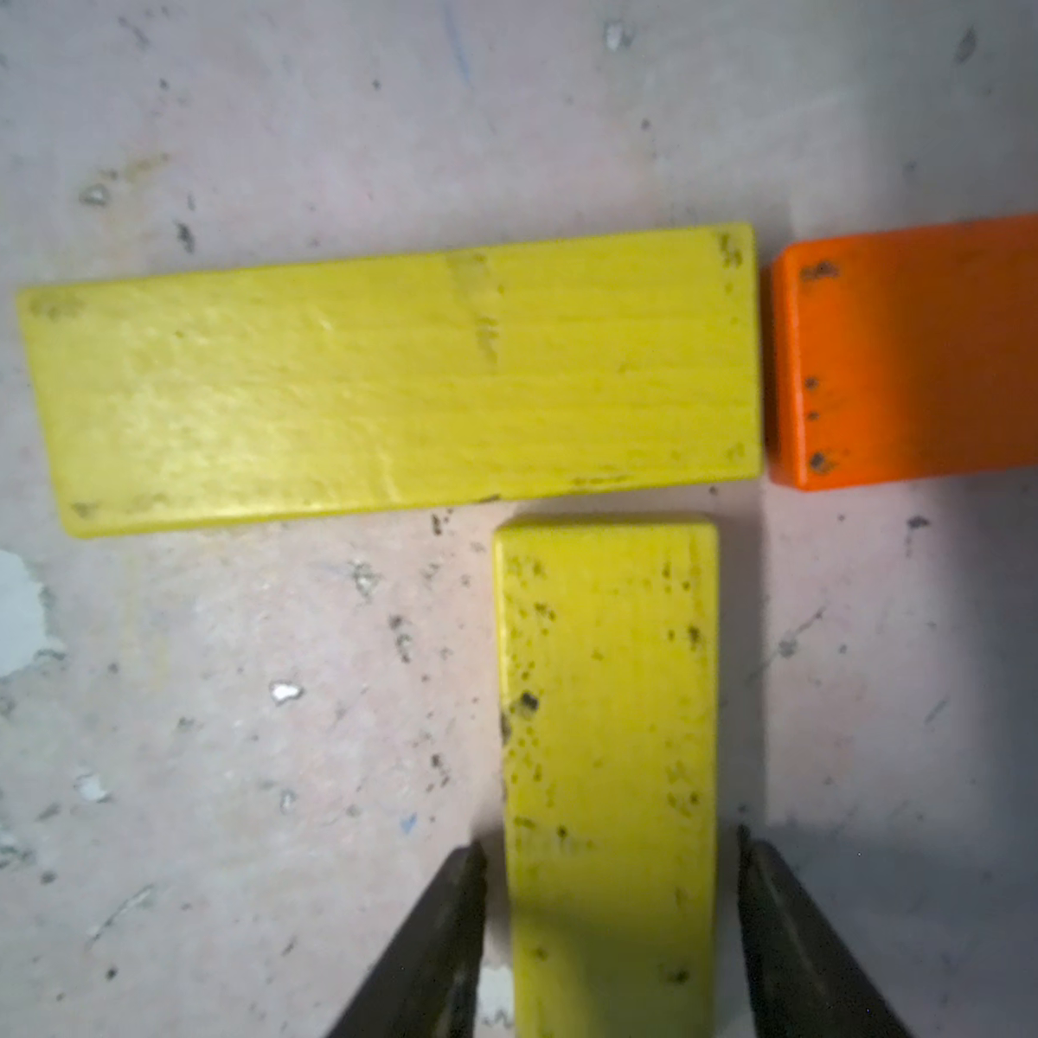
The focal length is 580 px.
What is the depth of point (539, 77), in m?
0.083
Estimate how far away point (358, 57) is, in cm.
8.2
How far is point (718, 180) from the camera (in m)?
0.085
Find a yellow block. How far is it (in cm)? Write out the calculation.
Location: (541, 369)
Edges: (40, 414), (757, 349)
Size in the image = √((757 − 40)² + (414 − 349)²) = 720 px
Real size ≈ 9.0 cm
Distance = focal length × real size / size in the image = 580 × 9.0 / 720 = 7.2 cm
